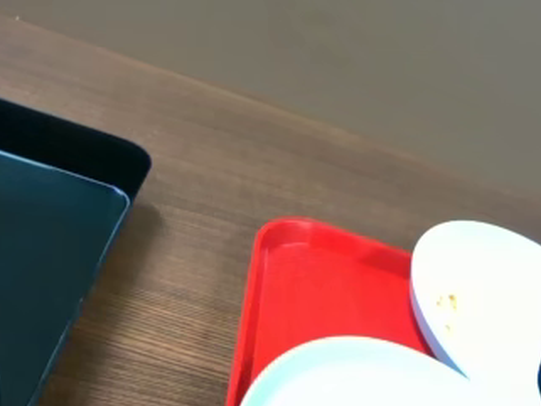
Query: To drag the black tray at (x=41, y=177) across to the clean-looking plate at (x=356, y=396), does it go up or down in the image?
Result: Down
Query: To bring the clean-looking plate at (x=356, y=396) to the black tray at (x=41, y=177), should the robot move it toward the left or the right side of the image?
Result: Left
